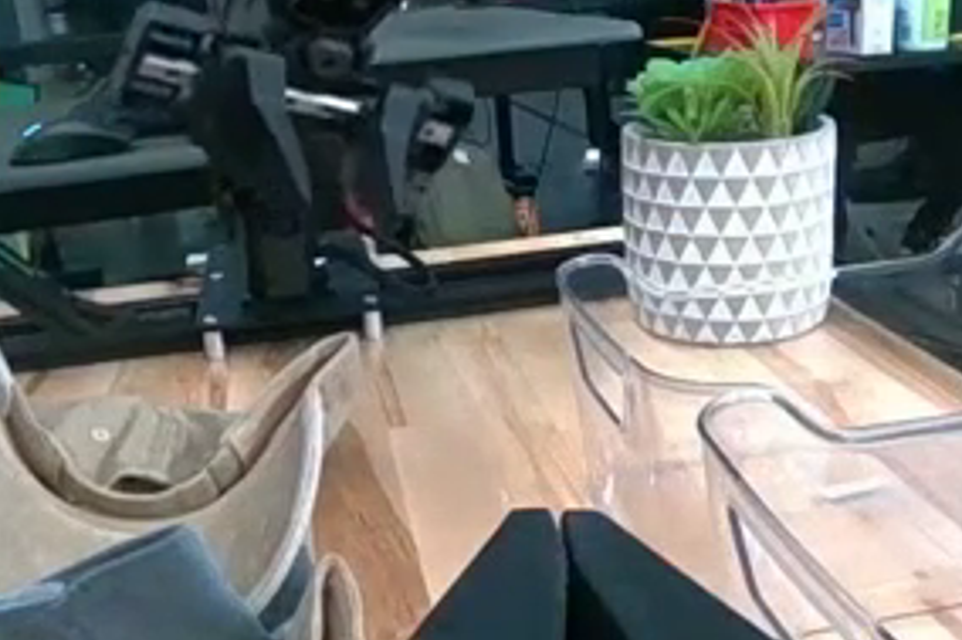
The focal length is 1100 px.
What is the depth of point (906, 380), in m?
0.608
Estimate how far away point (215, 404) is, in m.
0.648
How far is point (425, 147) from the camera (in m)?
0.576
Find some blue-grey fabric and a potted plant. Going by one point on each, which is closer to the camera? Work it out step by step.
Blue-grey fabric: pixel (133, 631), depth: about 35.0 cm
Potted plant: pixel (729, 140), depth: about 66.6 cm
Compare the depths: 35.0 < 66.6
Closer: blue-grey fabric
